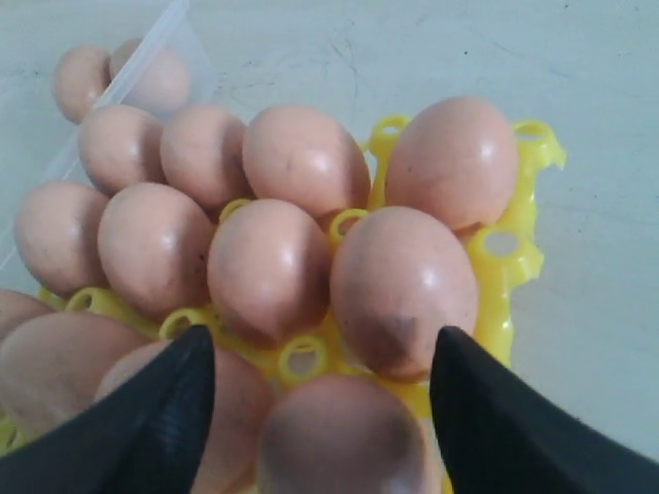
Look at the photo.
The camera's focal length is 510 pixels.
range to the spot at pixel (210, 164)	7.8 in.
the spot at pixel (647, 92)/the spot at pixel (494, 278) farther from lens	The spot at pixel (647, 92).
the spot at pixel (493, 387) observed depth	3.5 in.
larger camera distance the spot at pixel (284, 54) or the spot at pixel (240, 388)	The spot at pixel (284, 54).
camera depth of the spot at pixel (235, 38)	14.7 in.
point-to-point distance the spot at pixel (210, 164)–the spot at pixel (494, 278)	4.4 in.
